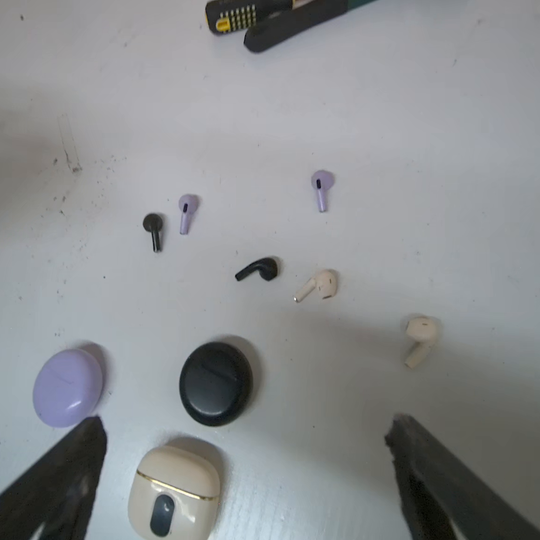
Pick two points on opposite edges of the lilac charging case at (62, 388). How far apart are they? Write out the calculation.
True span ≈ 4.9 cm
Edge pixels: (33, 388), (101, 388)
Span in the image = 101 − 33 = 68 px
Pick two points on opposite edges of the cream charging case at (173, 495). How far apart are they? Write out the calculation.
True span ≈ 5.3 cm
Edge pixels: (131, 489), (218, 503)
Span in the image = √((218 − 131)² + (503 − 489)²) = 88 px
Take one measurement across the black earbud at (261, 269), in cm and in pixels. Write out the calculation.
True span ≈ 2.6 cm
Edge pixels: (242, 269), (277, 269)
Span in the image = 277 − 242 = 35 px
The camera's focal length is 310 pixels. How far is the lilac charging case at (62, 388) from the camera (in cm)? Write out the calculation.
Distance from the camera = focal length × true span / span in the image = 310 × 4.9 / 68 = 22.3 cm
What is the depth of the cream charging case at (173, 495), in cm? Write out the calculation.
Distance from the camera = focal length × true span / span in the image = 310 × 5.3 / 88 = 18.7 cm
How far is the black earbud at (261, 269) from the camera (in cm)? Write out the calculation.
Distance from the camera = focal length × true span / span in the image = 310 × 2.6 / 35 = 23.0 cm
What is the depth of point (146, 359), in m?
0.235
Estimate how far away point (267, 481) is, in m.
0.192
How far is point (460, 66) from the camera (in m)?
0.270
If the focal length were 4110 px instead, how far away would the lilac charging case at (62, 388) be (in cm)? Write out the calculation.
Distance from the camera = focal length × true span / span in the image = 4110 × 4.9 / 68 = 296.2 cm
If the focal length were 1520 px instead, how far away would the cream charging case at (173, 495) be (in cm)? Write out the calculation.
Distance from the camera = focal length × true span / span in the image = 1520 × 5.3 / 88 = 91.5 cm
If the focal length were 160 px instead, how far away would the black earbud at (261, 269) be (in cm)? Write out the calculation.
Distance from the camera = focal length × true span / span in the image = 160 × 2.6 / 35 = 11.9 cm
